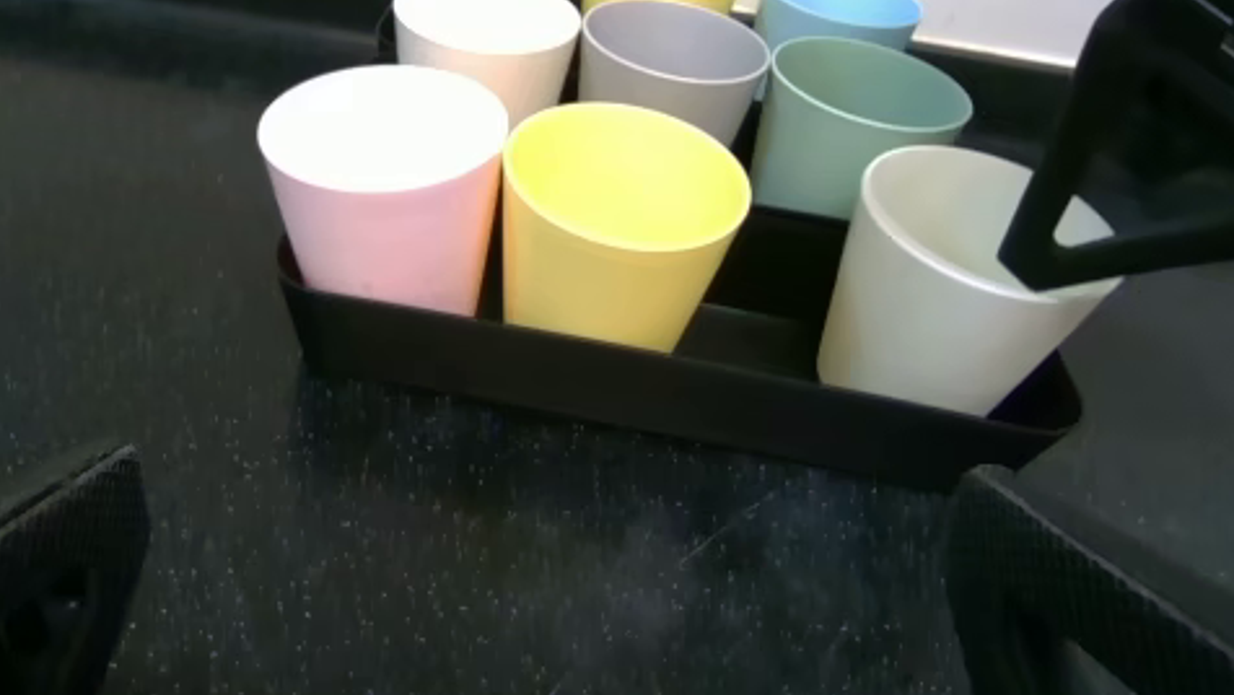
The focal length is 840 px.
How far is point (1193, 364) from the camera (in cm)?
34.2
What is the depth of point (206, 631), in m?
0.219
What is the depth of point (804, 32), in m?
0.377
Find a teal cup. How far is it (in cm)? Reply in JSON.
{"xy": [867, 92], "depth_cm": 35.2}
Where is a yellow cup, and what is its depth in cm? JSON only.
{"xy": [626, 185], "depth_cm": 29.7}
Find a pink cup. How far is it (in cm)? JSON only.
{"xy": [382, 138], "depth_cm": 29.0}
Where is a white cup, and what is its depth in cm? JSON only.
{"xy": [942, 333], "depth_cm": 24.4}
